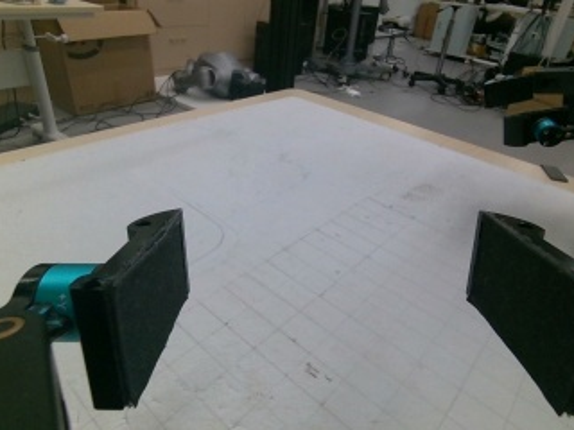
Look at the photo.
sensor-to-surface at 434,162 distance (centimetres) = 46
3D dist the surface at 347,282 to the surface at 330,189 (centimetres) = 13
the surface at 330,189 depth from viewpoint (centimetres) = 38
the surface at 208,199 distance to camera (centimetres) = 34
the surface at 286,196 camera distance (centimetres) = 36
